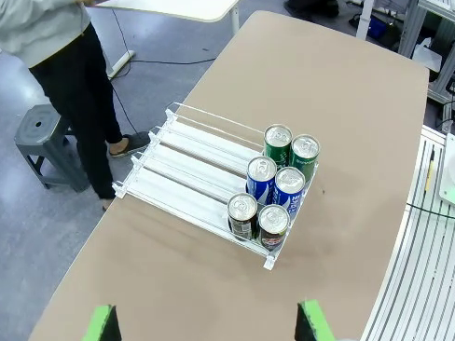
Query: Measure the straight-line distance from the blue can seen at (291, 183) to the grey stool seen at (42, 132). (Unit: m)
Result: 1.355 m or so.
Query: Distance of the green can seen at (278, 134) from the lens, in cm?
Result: The depth is 59.4 cm.
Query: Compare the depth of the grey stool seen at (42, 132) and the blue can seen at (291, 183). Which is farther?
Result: The grey stool is further away.
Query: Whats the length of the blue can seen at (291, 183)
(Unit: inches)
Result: 2.8 in, roughly.
